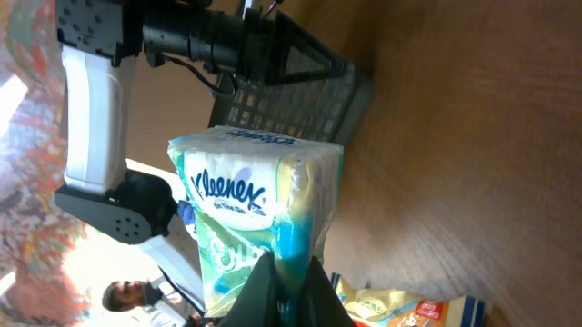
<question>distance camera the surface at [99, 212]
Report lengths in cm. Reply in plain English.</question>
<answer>Along the camera's viewing axis, the surface at [99, 212] is 37.6cm out.</answer>
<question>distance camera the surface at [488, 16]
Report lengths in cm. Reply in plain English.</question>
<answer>Along the camera's viewing axis, the surface at [488, 16] is 32.0cm out.</answer>
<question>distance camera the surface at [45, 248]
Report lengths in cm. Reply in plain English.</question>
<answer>Along the camera's viewing axis, the surface at [45, 248] is 172.8cm out.</answer>
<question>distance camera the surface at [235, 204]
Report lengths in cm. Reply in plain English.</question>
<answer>Along the camera's viewing axis, the surface at [235, 204] is 8.8cm out.</answer>
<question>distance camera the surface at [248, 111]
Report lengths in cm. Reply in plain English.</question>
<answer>Along the camera's viewing axis, the surface at [248, 111] is 55.3cm out.</answer>
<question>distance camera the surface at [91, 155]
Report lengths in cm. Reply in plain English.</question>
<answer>Along the camera's viewing axis, the surface at [91, 155] is 35.3cm out.</answer>
